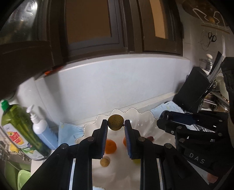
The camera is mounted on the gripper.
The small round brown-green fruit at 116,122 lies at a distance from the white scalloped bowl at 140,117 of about 22.0 cm.
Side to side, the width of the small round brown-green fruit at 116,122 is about 2.1 cm.
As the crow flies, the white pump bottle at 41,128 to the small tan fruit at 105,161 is 21.6 cm.
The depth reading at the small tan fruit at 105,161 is 20.3 cm.
